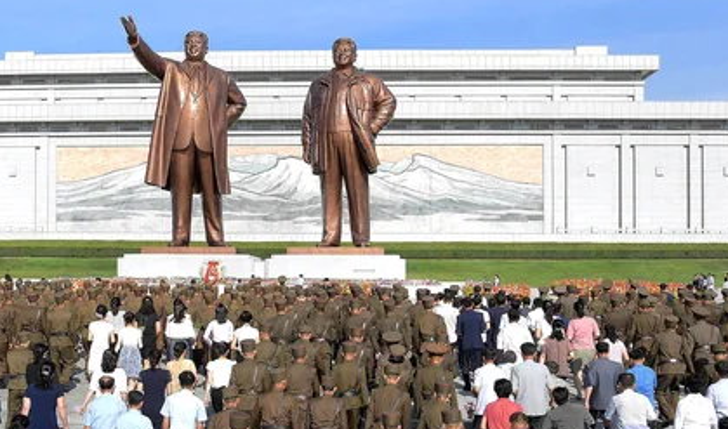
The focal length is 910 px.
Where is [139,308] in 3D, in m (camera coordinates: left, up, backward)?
(3.67, -1.54, -14.62)

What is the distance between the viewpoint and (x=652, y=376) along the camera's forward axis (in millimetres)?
8892

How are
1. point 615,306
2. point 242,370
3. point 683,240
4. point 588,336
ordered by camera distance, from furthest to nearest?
1. point 683,240
2. point 615,306
3. point 588,336
4. point 242,370

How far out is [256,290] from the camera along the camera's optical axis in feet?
49.2

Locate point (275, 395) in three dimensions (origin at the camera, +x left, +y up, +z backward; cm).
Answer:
(73, -149, -747)

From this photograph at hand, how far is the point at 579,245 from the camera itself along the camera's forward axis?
44091 millimetres

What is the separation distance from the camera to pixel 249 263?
76.2 feet

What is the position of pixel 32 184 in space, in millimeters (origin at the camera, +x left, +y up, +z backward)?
(18839, 1676, -50104)

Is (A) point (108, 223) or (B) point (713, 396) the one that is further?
(A) point (108, 223)

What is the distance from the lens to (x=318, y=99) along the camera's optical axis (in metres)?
22.3

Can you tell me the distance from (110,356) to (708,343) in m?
6.69

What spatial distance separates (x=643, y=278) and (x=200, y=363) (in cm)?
2789

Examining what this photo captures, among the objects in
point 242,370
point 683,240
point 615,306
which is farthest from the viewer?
point 683,240

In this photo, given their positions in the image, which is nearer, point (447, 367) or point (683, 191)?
point (447, 367)

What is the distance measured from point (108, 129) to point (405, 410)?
45445 mm

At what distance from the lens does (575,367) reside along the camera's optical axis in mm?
11344

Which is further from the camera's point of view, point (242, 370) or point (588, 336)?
point (588, 336)

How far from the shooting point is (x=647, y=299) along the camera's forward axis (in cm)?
1372

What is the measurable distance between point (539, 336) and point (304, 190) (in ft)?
119

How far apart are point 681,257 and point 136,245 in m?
25.4

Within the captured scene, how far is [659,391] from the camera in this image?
998 centimetres

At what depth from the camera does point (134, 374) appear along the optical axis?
390 inches

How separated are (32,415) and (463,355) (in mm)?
6383
